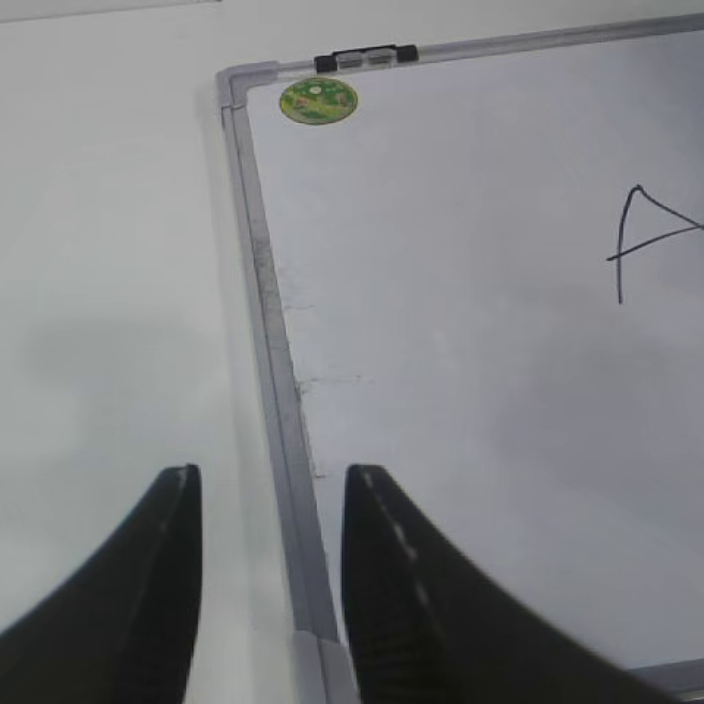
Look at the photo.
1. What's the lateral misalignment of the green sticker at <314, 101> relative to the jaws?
3.4 cm to the right
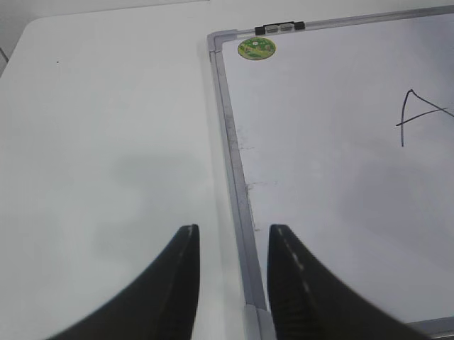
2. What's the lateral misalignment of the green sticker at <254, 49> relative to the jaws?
3.4 cm to the right
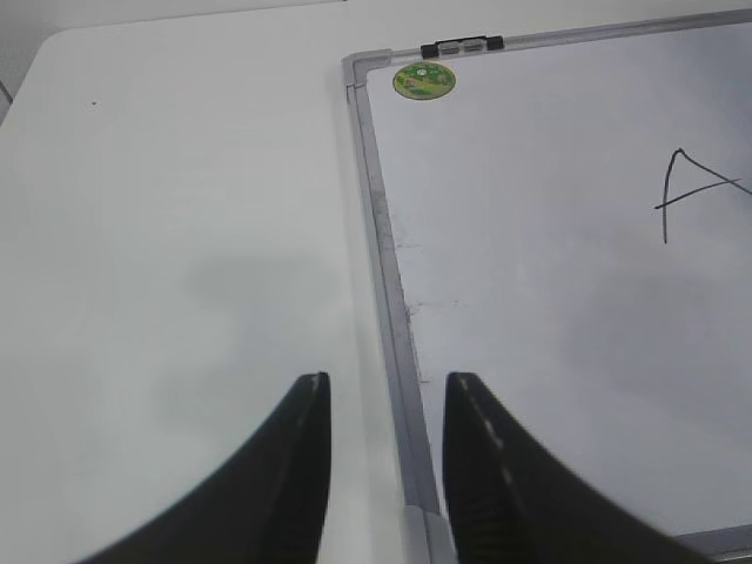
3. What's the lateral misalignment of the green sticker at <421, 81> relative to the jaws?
3.4 cm to the right
